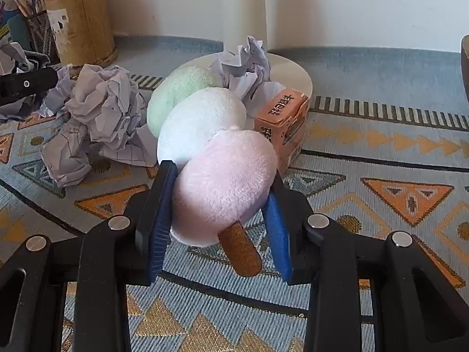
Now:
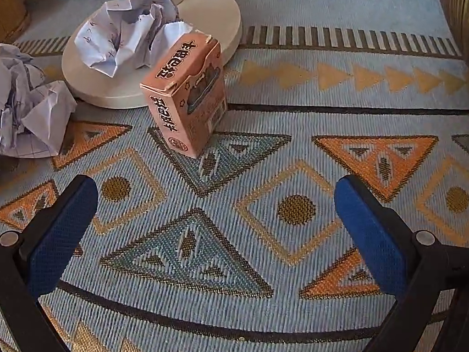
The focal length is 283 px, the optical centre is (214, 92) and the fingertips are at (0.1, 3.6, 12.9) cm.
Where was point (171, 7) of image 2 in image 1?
[267, 70]
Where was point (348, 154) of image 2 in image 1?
[386, 192]
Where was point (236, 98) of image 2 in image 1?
[307, 146]
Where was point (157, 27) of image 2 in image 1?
[258, 83]
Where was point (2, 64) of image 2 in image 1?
[127, 81]
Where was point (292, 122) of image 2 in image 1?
[347, 167]
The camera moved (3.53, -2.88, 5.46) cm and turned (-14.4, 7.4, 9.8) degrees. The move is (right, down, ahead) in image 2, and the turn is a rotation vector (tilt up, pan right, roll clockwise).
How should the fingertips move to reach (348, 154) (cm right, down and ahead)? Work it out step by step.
Same point in image 1: (386, 192)
Lens distortion: too large to triangulate
Estimated depth: about 14.6 cm
Right of the camera: about 7.7 cm
Down from the camera: about 3.5 cm
From the fingertips = (right, down, depth) - fingertips = (7.7, 3.5, 14.6) - (0.1, 3.6, 12.9) = (7.6, -0.1, 1.7) cm
Is that point where the fingertips would close? no
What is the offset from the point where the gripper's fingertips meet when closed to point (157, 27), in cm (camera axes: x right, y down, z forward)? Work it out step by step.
Same point in image 1: (258, 83)
Lens distortion: small
With the camera's turn undone = (258, 83) rotated by (14.4, -7.4, -9.8) degrees = (214, 6)
Disparity in x = 214 - 157 = 57 px
Pixels from centre = 214 - 214 = 0 px
Depth = (focal length * move right - pixels from centre * move ahead) / disparity = (283 * 3.53 - 0 * 5.46) / 57 = (998.99 - 0) / 57 = 998.99 / 57 = 17.5 cm
Right of the camera = (x - centre x) * depth / focal length = (157 - 214) * 17.5 / 283 = -3.5 cm
Down from the camera = (y - centre y) * depth / focal length = (27 - 92) * 17.5 / 283 = -4.0 cm
From the fingertips = (right, down, depth) - fingertips = (-3.5, -4.0, 17.5) - (0.1, 3.6, 12.9) = (-3.6, -7.6, 4.6) cm
Is that point where the fingertips would close? no
